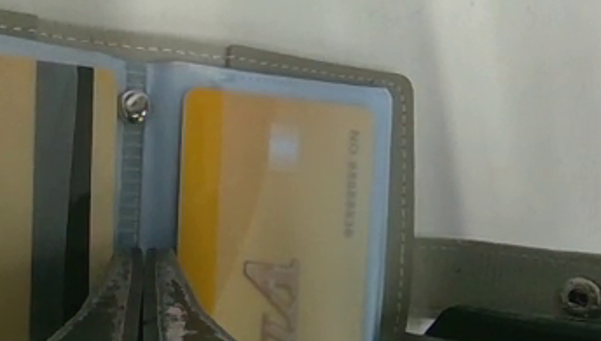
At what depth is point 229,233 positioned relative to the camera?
0.154m

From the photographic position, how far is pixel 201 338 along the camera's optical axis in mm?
95

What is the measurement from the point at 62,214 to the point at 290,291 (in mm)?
56

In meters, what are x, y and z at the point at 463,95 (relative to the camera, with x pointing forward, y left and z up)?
(0.219, -0.043, 0.021)

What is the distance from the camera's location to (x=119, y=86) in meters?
0.142

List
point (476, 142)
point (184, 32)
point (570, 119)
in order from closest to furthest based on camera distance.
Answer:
point (184, 32)
point (476, 142)
point (570, 119)

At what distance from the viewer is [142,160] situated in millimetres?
147

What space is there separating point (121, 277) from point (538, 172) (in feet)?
0.511

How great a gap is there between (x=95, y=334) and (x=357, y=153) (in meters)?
0.095

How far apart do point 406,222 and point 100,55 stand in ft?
0.303

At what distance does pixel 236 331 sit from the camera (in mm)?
155

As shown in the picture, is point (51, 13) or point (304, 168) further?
point (304, 168)

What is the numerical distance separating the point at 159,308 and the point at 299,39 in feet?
0.309

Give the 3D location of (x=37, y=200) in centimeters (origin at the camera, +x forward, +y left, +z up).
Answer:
(12.7, 4.7, -0.5)

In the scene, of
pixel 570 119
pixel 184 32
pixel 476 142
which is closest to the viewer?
pixel 184 32

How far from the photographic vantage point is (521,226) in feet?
0.766

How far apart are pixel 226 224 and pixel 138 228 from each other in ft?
0.059

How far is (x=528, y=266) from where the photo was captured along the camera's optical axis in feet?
0.612

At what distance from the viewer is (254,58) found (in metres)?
0.172

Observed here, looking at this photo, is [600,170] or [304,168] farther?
[600,170]

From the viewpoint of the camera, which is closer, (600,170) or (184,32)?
(184,32)

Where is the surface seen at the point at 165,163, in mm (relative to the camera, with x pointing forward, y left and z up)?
(149, 27, 1)

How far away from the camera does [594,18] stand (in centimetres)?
26.0
